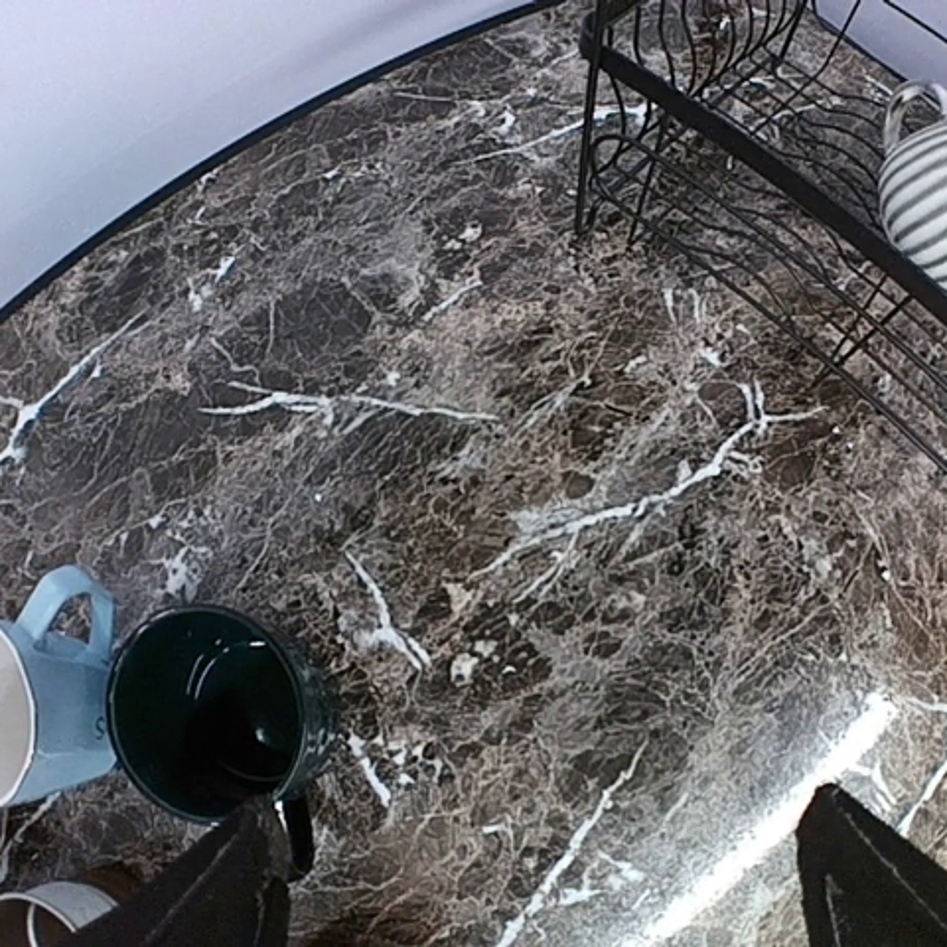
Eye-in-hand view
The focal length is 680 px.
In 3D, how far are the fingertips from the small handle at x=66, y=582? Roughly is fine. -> 235 millimetres
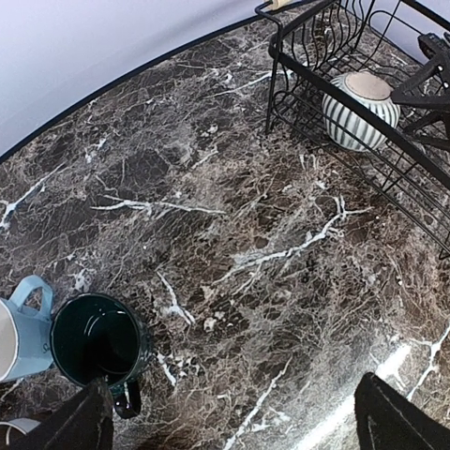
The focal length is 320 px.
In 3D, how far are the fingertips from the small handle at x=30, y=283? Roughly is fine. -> 242 millimetres
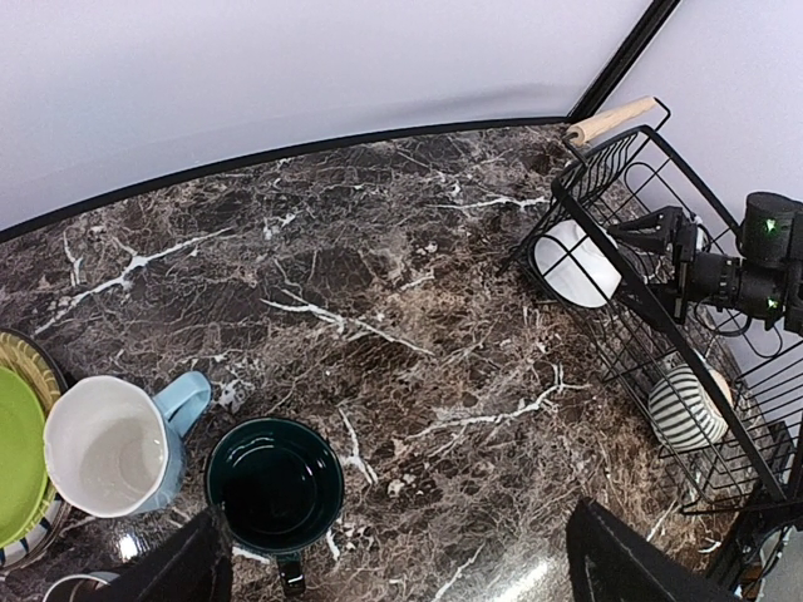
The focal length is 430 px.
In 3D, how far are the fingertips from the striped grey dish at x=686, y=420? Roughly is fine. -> 429 millimetres
